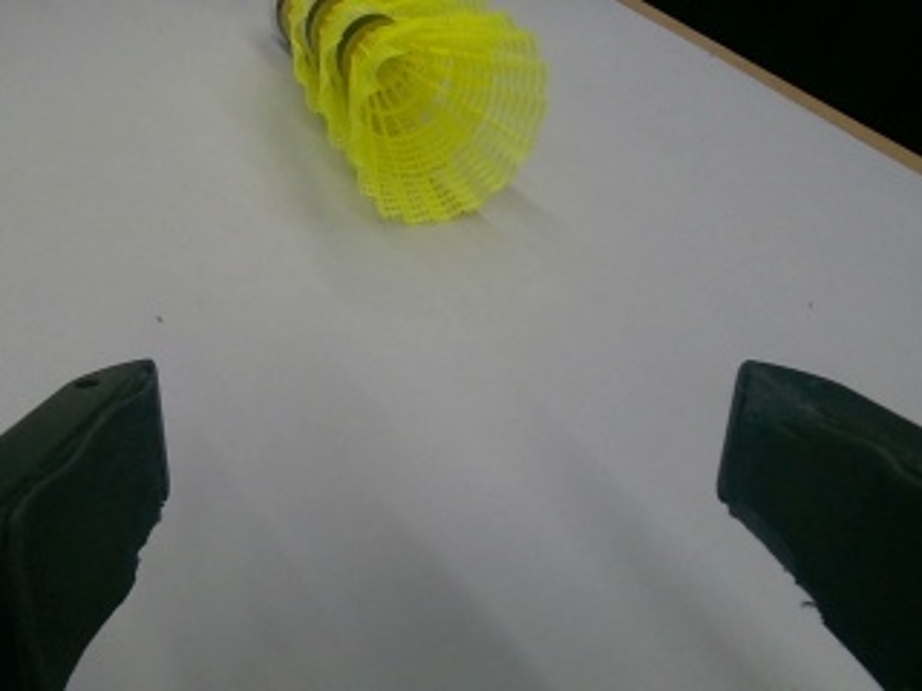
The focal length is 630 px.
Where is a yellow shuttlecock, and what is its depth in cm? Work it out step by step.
Pixel: (422, 70)
Endpoints: (315, 112), (543, 112)
Apparent size = 543 - 315 = 228 px
Real size ≈ 7.4 cm
Distance from the camera = focal length × real size / apparent size = 630 × 7.4 / 228 = 20.4 cm
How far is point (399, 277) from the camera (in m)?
0.183
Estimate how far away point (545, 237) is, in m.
0.214
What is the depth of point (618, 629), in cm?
12.7
